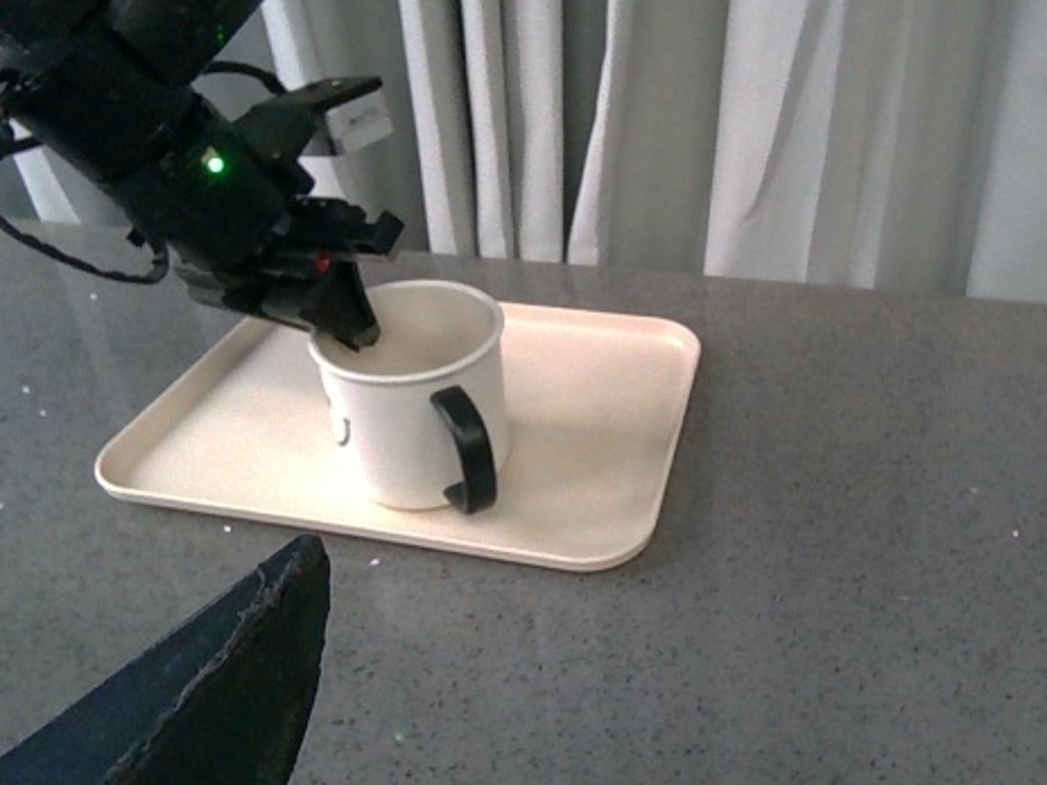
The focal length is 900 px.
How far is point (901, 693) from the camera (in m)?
0.368
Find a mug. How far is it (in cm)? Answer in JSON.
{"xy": [414, 399], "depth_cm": 40.4}
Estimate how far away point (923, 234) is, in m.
0.646
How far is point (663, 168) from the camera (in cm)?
66.0
